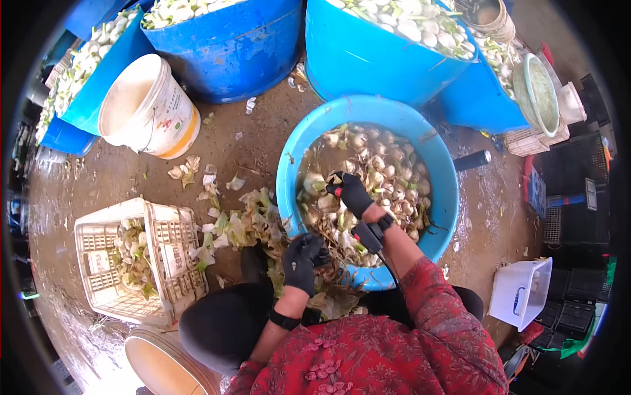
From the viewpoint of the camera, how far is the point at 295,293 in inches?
12.60

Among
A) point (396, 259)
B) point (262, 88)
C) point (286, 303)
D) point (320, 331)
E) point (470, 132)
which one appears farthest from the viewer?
point (470, 132)

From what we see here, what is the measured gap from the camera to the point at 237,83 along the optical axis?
58.2 cm

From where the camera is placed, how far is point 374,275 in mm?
529

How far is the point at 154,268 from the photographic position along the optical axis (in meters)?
0.36

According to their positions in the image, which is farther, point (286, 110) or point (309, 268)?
point (286, 110)

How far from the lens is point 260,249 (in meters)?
0.64

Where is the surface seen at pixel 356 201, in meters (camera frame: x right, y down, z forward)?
(0.085, -0.009, 0.422)

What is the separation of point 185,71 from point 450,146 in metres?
1.09

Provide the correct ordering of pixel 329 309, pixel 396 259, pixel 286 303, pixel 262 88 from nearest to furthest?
1. pixel 286 303
2. pixel 396 259
3. pixel 329 309
4. pixel 262 88

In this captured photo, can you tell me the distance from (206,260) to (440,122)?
3.666 ft

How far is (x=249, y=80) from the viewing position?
0.59m

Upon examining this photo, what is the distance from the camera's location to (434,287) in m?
0.28

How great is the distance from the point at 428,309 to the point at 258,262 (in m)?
0.52

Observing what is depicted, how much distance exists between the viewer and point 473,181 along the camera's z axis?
0.73m

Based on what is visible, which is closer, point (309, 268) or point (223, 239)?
point (309, 268)

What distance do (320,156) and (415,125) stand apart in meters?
0.33

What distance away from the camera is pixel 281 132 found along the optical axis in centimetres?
69.5

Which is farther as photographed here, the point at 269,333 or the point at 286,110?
the point at 286,110

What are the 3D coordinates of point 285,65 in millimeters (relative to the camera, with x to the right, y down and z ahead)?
(-117, -552, 653)

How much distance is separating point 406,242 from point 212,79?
0.73m

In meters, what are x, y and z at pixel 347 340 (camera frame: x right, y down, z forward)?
(0.045, 0.195, 0.245)

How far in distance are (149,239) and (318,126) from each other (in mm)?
543
